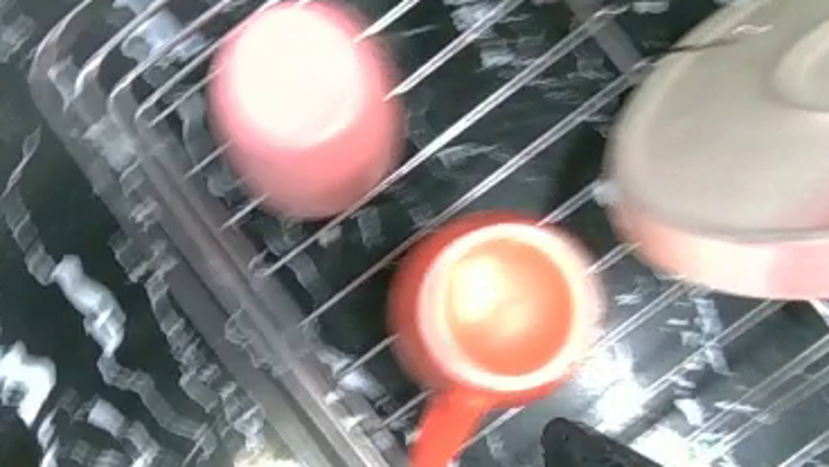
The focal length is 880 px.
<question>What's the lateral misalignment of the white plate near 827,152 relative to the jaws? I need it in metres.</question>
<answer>0.169 right</answer>
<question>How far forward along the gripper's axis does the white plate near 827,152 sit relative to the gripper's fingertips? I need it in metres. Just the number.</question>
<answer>0.139</answer>
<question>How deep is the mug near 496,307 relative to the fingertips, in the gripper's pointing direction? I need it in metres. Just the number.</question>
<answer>0.117</answer>
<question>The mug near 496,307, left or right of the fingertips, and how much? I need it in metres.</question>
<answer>0.068 right</answer>
